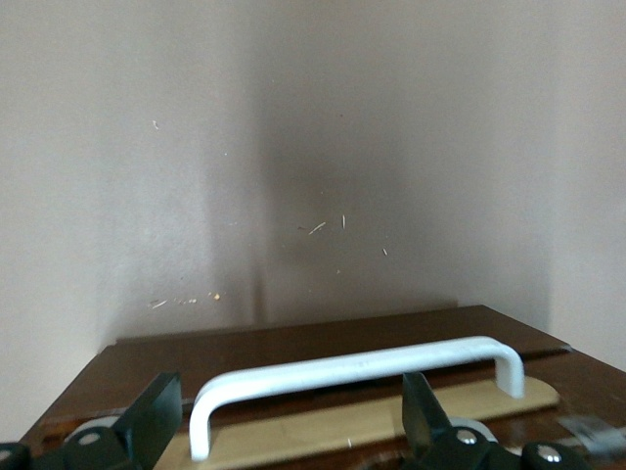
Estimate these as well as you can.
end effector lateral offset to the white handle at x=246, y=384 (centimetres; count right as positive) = -2.0
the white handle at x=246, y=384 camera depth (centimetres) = 16.5
